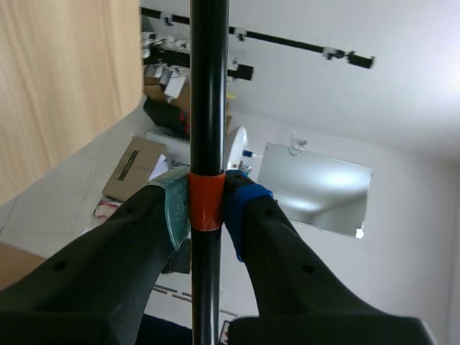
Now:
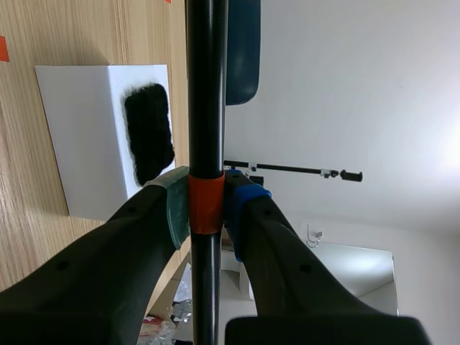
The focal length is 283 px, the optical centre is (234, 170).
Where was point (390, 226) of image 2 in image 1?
[377, 144]
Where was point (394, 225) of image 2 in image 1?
[382, 144]
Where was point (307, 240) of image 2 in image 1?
[291, 147]
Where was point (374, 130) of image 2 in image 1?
[395, 20]
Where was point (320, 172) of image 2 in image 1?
[323, 50]
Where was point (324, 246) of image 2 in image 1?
[305, 155]
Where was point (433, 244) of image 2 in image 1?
[413, 167]
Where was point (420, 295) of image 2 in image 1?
[387, 212]
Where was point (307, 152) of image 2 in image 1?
[309, 42]
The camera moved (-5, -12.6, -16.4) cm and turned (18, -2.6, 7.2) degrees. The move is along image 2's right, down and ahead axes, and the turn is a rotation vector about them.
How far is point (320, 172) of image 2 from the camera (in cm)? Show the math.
Same point in image 1: (323, 50)
Lens distortion: small
With the camera's turn undone = (323, 50) rotated by (-18, 2.6, -7.2) degrees = (320, 134)
Disparity in y = 134 - 172 = -38 px
Pixels from centre = 134 - 170 = -36 px
Depth = (focal length * move down - pixels from centre * move ahead) / disparity = (283 * (-12.6) - (-36) * (-16.4)) / (-38) = (-3565.8 - 590.4) / (-38) = -4156.2 / (-38) = 109.4 cm
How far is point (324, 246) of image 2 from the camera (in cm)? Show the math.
Same point in image 1: (305, 155)
Lens distortion: small
With the camera's turn undone = (305, 155) rotated by (-18, 2.6, -7.2) degrees = (324, 236)
Disparity in y = 236 - 246 = -10 px
Pixels from centre = 236 - 170 = 66 px
Depth = (focal length * move down - pixels from centre * move ahead) / disparity = (283 * (-12.6) - 66 * (-16.4)) / (-10) = (-3565.8 - (-1082.4)) / (-10) = -2483.4 / (-10) = 248.3 cm
